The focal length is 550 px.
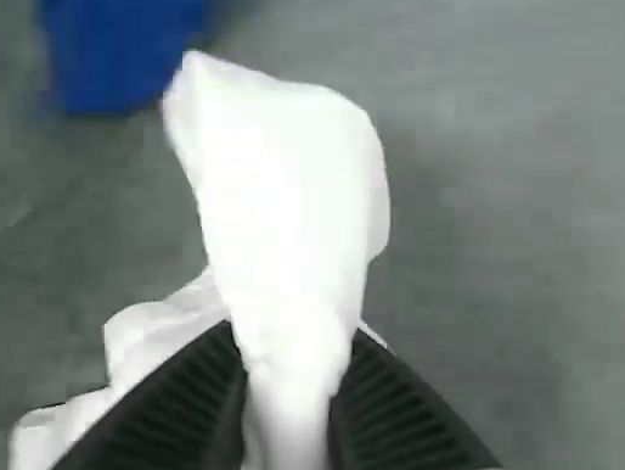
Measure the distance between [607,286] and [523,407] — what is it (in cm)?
7.0

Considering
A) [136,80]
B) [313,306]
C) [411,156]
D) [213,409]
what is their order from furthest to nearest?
[411,156] > [136,80] > [313,306] > [213,409]

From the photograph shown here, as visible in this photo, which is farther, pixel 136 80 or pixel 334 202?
pixel 136 80

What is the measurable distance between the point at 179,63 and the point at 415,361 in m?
0.158

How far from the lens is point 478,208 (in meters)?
0.247

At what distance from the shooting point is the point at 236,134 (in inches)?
4.83

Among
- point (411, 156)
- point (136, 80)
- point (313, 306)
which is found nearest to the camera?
point (313, 306)

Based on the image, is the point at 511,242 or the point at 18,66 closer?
the point at 18,66

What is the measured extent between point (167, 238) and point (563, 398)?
0.630 ft

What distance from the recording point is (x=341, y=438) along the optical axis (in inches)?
3.69

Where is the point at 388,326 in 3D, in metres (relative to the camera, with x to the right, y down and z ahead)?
(0.033, 0.040, 0.239)

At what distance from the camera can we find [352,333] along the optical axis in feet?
0.389

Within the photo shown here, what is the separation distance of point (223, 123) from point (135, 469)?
7.2 centimetres

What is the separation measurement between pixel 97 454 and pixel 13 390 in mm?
158

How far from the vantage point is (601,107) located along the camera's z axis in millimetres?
257

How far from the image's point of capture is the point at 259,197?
12.2 cm

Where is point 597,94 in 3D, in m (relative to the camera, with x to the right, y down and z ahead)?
(0.136, -0.067, 0.257)

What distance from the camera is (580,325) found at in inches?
10.01

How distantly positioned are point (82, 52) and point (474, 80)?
0.166 meters

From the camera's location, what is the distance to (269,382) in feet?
0.359

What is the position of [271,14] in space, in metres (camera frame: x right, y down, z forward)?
(-0.017, -0.093, 0.232)

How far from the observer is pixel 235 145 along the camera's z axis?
0.122m

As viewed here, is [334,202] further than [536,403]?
No
